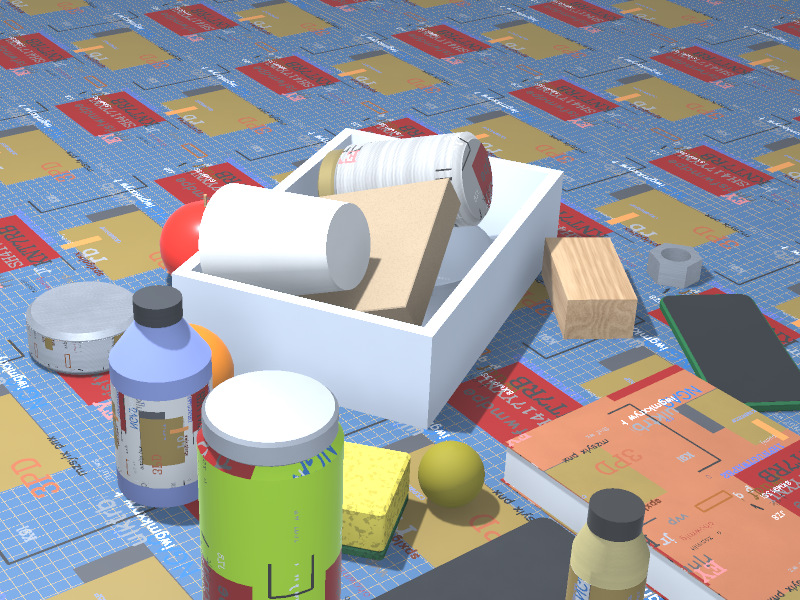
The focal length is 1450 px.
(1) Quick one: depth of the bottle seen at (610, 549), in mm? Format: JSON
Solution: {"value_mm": 773}
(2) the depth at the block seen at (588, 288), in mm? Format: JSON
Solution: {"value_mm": 1122}
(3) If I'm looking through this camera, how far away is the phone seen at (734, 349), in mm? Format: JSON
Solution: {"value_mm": 1103}
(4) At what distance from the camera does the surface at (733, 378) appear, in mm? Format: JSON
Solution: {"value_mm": 1067}
